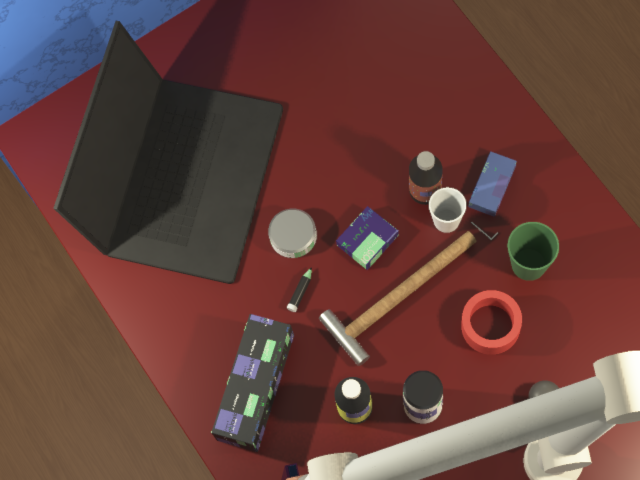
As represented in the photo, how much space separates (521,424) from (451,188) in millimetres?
644

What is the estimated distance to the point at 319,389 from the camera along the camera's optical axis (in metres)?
2.440

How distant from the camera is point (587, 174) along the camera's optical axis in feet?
8.324

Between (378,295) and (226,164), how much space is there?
375mm

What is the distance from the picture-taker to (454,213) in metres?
2.525

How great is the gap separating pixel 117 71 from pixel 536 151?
0.770 metres

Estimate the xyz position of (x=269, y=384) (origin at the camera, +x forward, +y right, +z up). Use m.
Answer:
(2.377, -0.086, -0.245)

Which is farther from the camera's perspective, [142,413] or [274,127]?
[142,413]

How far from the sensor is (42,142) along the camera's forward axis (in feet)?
8.630

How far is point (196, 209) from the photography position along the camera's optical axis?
255.1 centimetres

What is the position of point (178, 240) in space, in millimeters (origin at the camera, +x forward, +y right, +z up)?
(2535, -256, -1)

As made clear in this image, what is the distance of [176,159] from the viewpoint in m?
2.587

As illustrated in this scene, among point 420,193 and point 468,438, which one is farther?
point 420,193

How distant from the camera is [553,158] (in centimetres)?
255.2

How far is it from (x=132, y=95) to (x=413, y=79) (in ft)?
1.717

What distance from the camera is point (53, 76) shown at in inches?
103.09

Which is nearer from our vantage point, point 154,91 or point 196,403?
point 196,403
